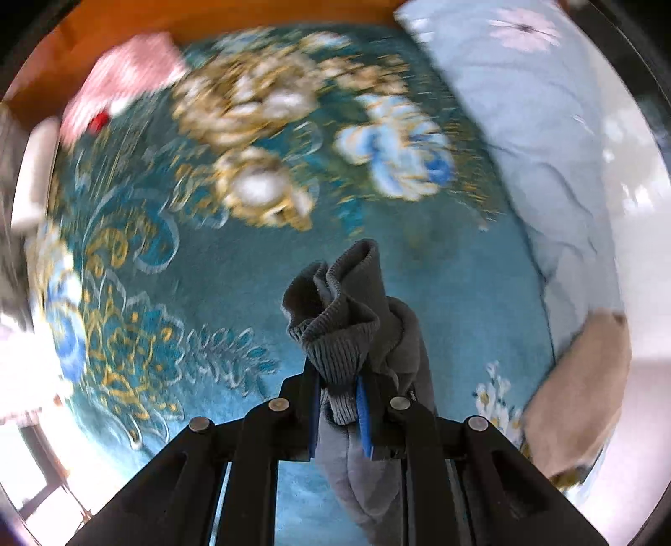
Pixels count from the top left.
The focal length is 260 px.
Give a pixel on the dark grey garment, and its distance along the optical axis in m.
348,319, 0.11 metres
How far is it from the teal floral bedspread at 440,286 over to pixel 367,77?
approx. 0.38 metres
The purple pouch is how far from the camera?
No purple pouch in view, so I can't say.
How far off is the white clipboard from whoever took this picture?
I can't find the white clipboard in this picture.
